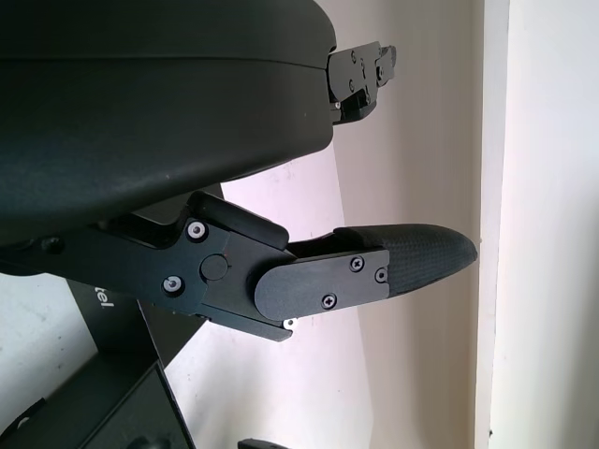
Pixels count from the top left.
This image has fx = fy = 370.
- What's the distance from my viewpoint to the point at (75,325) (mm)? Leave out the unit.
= 165
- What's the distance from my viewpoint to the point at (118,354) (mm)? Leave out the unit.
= 175
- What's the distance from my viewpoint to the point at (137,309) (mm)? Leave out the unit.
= 168
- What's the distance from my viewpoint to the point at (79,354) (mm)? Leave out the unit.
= 166
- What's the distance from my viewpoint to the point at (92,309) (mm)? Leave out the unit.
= 169
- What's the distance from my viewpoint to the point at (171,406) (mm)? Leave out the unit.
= 177
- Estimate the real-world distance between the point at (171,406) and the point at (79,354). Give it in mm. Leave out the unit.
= 50
